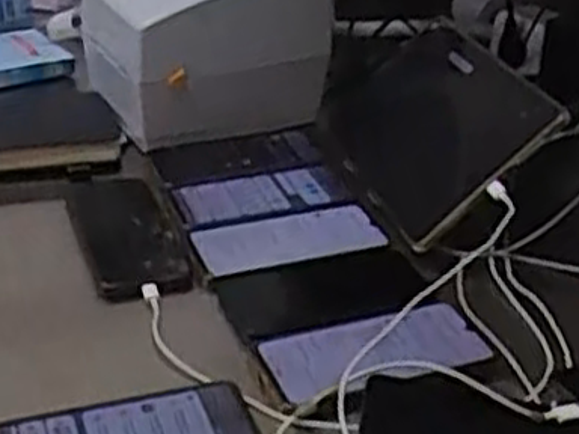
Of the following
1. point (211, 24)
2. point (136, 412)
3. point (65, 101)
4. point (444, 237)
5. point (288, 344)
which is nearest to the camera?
point (136, 412)

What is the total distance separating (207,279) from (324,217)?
132 mm

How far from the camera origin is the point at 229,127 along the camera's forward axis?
1082 millimetres

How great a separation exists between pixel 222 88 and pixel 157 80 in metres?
0.07

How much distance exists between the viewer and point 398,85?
1.09 m

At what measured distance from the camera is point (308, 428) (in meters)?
0.72

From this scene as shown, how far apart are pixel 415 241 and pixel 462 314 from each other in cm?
12.5

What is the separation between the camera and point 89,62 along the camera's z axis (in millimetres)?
1164

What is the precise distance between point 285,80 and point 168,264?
0.878 ft

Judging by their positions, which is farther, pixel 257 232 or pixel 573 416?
pixel 257 232

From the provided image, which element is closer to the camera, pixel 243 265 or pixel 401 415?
pixel 401 415

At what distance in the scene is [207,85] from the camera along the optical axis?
3.347 feet

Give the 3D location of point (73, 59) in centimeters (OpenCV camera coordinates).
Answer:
(-25.8, -18.8, 121.2)

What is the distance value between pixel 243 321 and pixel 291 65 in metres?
0.30

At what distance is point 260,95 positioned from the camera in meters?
1.06

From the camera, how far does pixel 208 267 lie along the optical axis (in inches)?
35.26

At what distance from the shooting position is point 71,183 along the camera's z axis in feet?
3.31

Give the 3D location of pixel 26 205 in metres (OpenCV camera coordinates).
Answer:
(-0.262, -0.011, 1.012)

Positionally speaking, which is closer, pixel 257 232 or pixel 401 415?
pixel 401 415

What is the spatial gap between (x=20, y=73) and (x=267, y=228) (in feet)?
1.41

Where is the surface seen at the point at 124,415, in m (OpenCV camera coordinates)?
(-0.114, 0.136, 0.706)

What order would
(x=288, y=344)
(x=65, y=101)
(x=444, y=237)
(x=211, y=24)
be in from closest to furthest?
(x=288, y=344) < (x=444, y=237) < (x=211, y=24) < (x=65, y=101)

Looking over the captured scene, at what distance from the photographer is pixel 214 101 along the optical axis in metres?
1.04
